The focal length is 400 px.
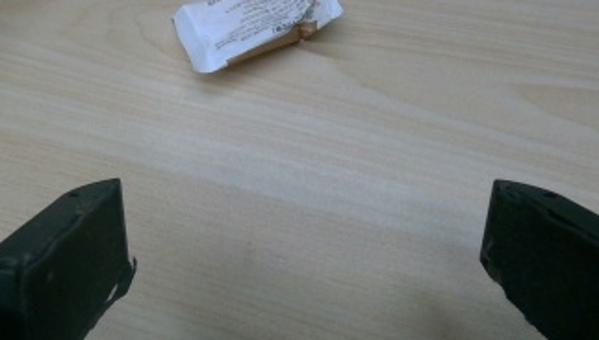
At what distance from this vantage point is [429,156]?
0.139 metres

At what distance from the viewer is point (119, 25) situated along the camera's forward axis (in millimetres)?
170

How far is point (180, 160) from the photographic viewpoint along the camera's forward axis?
0.454 ft

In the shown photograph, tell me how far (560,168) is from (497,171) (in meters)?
0.020

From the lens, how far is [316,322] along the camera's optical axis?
0.373 feet

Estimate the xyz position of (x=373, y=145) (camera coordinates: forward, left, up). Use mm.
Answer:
(141, -25, 8)

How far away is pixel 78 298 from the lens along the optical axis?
2.60 inches

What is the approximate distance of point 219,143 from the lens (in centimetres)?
14.2

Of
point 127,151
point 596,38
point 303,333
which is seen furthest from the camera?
point 596,38

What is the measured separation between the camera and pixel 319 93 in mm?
151

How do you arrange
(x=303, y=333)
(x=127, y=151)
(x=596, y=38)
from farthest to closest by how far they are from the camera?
(x=596, y=38)
(x=127, y=151)
(x=303, y=333)

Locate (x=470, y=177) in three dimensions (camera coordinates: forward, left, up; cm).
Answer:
(13.5, -5.5, -0.2)

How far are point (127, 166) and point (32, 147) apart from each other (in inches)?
1.52

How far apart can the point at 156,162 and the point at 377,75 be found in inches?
3.45

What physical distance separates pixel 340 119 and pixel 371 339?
0.239 ft

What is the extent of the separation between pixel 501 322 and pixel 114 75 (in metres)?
0.159

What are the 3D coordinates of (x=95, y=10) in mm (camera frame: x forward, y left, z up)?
(176, 93, 73)

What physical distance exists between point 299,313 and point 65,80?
129 mm

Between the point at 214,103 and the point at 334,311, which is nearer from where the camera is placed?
the point at 334,311

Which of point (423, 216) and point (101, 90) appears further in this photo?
point (101, 90)

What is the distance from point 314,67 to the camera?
15.7 centimetres

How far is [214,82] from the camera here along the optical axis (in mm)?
154
